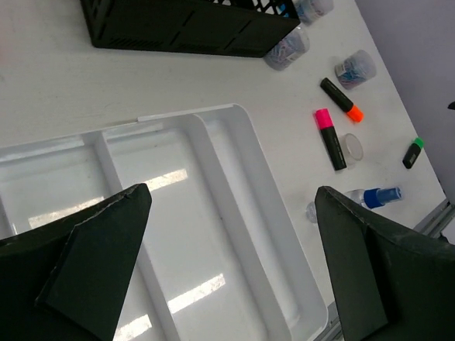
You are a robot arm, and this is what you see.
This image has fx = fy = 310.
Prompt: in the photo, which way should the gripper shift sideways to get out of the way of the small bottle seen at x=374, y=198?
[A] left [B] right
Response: A

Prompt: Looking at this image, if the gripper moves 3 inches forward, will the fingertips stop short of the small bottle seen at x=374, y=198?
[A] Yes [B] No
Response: A

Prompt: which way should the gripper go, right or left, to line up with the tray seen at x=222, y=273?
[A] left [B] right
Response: A

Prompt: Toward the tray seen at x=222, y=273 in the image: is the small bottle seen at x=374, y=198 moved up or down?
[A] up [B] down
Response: B

